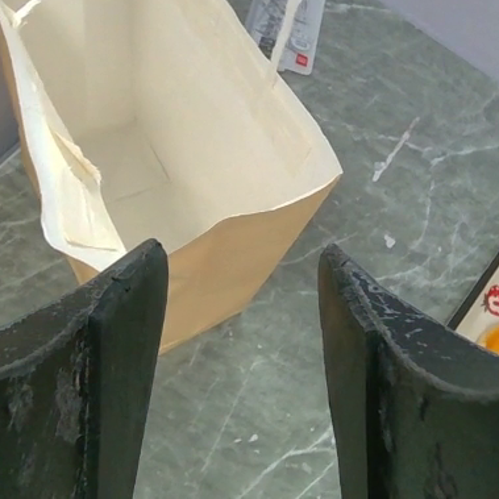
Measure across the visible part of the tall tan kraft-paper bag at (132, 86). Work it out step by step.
Real span: about 12.3 cm
Edge pixels: (25, 164), (233, 13)
Span in the image = sqrt((233 - 25)^2 + (164 - 13)^2) = 257 px
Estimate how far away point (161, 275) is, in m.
0.137
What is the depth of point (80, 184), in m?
0.261
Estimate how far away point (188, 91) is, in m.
0.386
